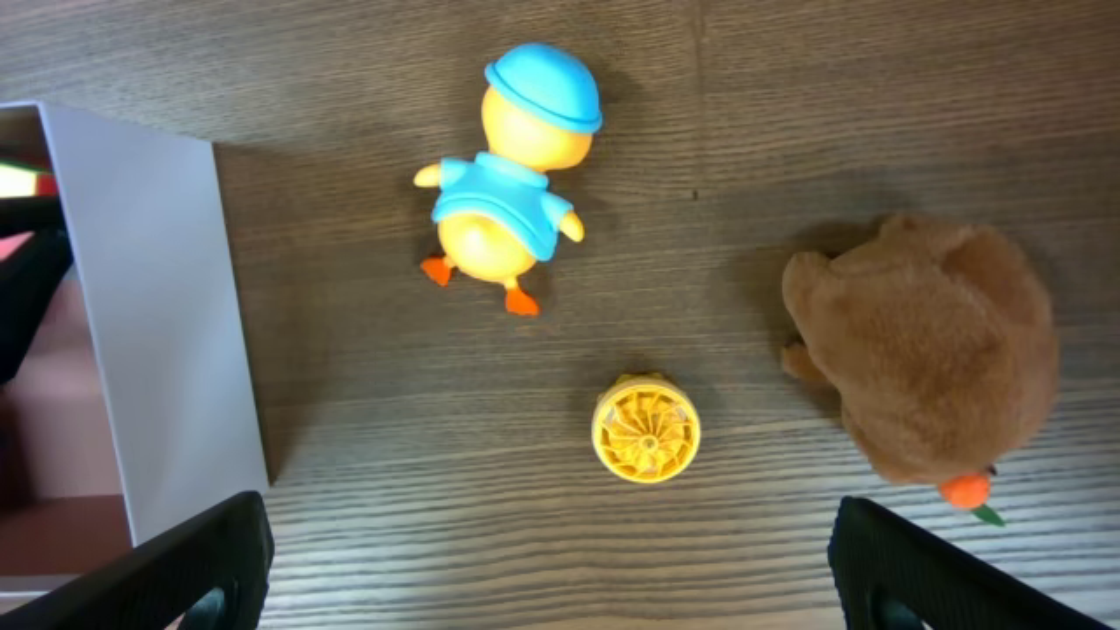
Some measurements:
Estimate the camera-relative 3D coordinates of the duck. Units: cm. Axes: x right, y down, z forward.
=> (-2.1, -3.9, 23.7)
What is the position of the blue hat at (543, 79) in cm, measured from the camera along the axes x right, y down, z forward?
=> (-0.5, -9.5, 23.0)
